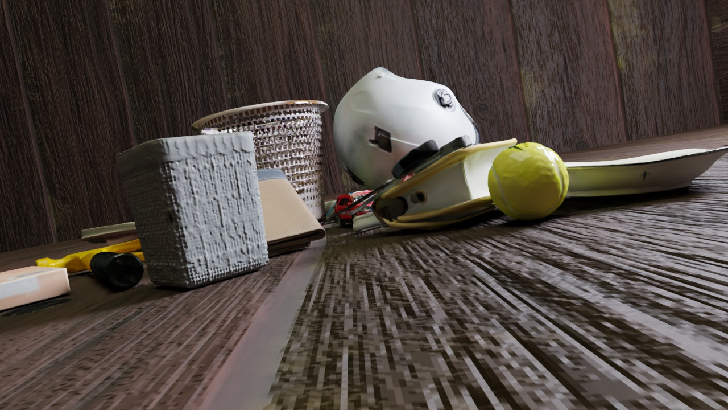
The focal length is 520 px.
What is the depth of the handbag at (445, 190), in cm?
55.9
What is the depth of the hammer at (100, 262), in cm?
58.2
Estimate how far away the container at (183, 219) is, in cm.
43.6
